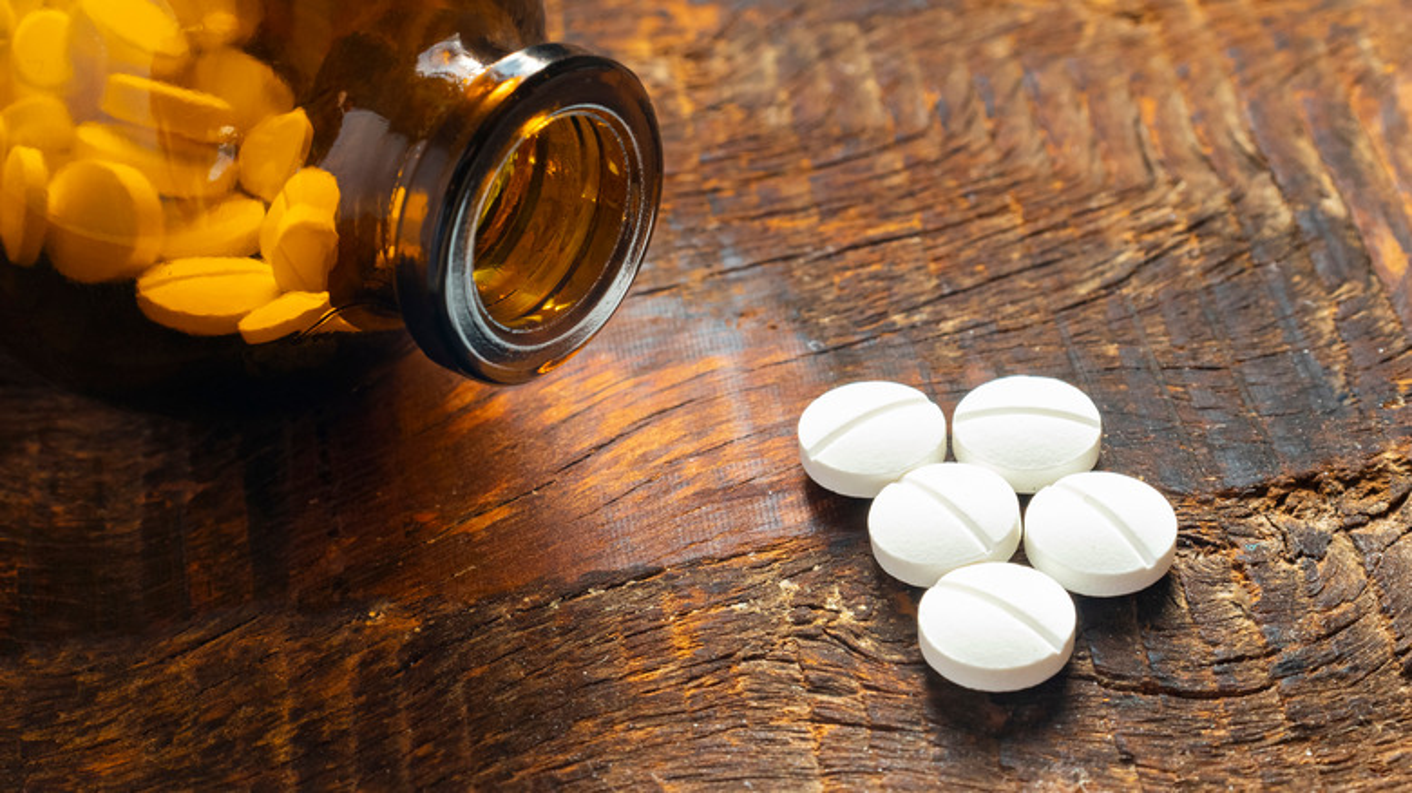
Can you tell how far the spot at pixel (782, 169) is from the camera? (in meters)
0.169 meters
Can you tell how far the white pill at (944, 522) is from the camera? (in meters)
0.136 meters
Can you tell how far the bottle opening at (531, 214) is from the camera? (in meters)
0.144 meters
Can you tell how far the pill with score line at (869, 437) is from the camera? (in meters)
0.141 meters
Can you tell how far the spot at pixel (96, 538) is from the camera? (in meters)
0.147 meters
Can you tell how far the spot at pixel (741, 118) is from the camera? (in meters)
0.173 meters
